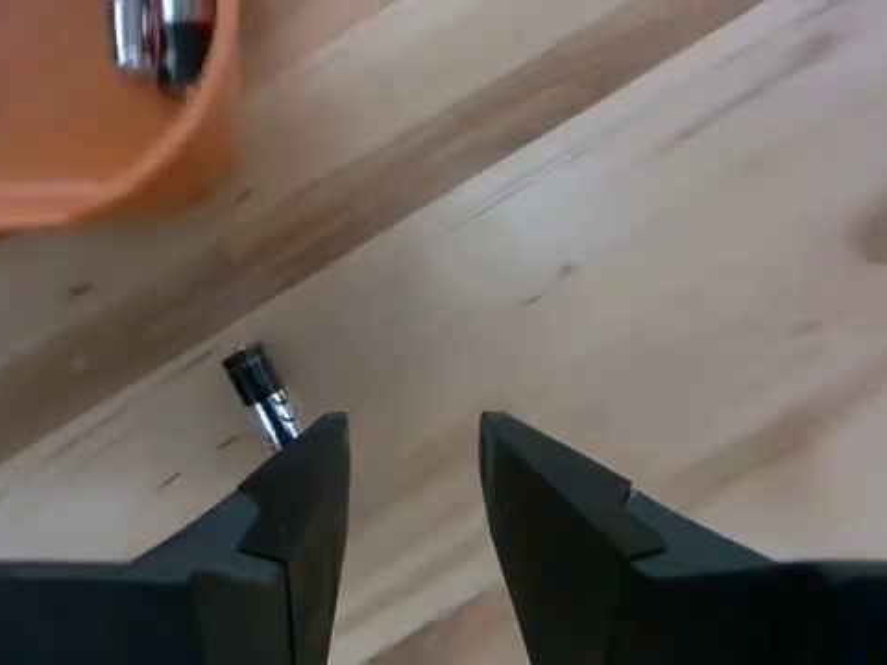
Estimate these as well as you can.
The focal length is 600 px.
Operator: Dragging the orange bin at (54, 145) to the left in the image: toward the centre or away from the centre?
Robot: away from the centre
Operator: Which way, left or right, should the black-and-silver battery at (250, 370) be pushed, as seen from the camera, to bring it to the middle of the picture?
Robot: right
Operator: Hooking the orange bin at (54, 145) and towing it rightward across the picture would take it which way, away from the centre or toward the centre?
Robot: toward the centre
